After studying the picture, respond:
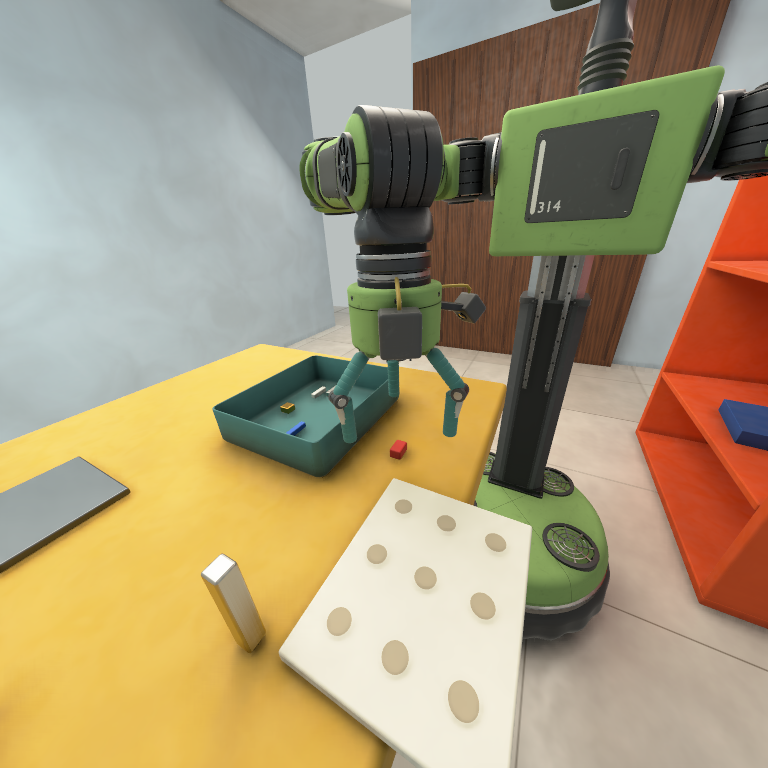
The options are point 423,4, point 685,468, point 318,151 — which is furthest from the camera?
point 423,4

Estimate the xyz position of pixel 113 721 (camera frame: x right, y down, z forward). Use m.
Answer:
(-0.148, 0.185, 0.161)

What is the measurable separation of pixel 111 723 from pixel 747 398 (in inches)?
75.60

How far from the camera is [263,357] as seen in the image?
66.3 centimetres

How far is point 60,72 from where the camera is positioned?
1.516m

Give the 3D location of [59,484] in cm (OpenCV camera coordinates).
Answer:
(-34.9, 10.8, 31.7)

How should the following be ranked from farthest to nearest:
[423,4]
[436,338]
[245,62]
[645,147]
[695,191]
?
[245,62] > [423,4] > [695,191] > [645,147] > [436,338]

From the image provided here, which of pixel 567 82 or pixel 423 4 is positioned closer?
pixel 567 82

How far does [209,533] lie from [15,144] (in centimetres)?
239.5

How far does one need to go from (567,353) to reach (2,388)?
2.577 meters

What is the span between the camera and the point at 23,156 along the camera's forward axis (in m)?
1.459

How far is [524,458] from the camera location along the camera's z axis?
0.944 m

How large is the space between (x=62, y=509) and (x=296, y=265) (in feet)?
10.615

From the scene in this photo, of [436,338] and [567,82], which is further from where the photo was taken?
[567,82]

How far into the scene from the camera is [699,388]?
1.276m

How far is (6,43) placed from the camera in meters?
1.362

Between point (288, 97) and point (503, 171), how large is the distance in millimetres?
3322

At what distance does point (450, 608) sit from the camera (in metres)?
0.194

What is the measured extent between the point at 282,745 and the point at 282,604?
6.8cm

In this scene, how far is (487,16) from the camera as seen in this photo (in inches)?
77.85

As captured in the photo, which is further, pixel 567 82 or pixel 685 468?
pixel 567 82

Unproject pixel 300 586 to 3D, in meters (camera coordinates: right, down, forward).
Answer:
(-0.062, 0.152, 0.220)

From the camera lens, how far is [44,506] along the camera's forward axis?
0.290 m
